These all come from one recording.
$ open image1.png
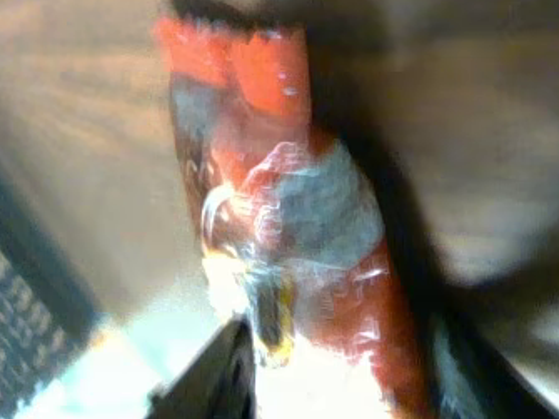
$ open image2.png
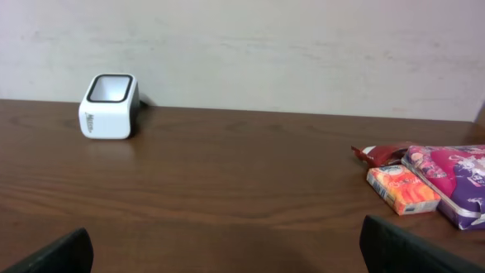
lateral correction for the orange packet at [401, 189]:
right
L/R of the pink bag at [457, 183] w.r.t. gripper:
right
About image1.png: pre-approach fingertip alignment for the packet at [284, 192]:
7 millimetres to the left, 30 millimetres up
